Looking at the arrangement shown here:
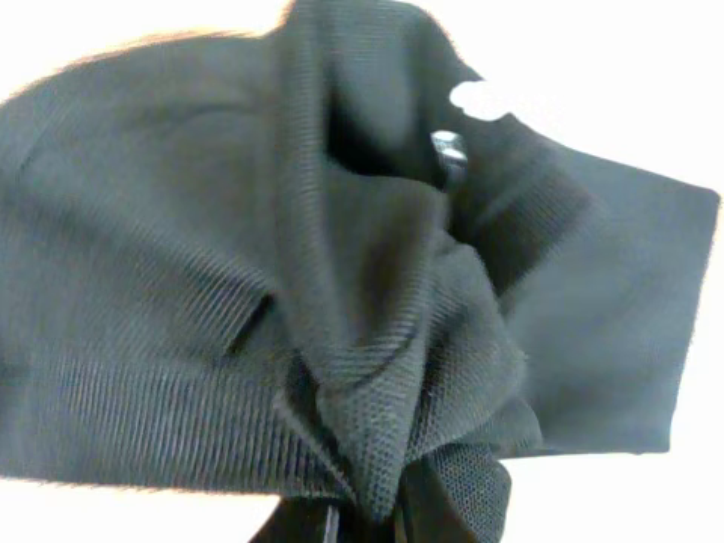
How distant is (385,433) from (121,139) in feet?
0.53

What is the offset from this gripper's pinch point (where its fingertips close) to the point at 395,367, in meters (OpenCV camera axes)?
(0.006, -0.015, 0.003)

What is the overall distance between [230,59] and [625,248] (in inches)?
8.80

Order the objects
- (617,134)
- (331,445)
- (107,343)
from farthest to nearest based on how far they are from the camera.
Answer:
(617,134), (107,343), (331,445)

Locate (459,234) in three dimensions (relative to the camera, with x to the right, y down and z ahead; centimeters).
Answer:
(4.6, -1.8, 23.2)

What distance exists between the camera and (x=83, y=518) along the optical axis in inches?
7.59

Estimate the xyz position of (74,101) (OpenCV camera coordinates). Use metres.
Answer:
(-0.107, -0.063, 0.184)

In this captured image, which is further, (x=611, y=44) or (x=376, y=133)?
(x=611, y=44)

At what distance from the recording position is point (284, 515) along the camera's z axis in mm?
61

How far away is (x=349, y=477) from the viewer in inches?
2.83

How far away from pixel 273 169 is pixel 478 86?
111 mm

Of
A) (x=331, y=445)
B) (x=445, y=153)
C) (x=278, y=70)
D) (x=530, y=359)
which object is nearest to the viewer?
(x=331, y=445)

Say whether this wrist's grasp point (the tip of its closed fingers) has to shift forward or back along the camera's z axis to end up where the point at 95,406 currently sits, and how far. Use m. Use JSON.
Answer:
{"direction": "forward", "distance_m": 0.073}

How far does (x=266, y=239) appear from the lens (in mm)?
190

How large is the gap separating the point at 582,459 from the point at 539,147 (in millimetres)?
177

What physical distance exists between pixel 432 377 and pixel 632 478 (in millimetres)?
252

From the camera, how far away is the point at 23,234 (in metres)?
0.18

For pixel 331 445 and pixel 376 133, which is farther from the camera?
pixel 376 133

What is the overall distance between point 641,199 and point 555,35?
0.10m

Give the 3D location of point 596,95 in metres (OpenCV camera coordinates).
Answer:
(0.129, -0.096, 0.264)

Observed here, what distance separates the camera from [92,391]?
168mm

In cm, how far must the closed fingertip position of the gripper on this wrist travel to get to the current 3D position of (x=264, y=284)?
10.4

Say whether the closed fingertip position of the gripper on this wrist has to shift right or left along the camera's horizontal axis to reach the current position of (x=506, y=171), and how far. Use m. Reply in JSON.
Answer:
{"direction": "right", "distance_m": 0.069}

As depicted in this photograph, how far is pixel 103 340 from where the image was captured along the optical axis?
17.1 cm

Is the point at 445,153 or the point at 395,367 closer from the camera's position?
the point at 395,367

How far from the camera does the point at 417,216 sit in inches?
8.04

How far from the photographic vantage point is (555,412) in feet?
0.85
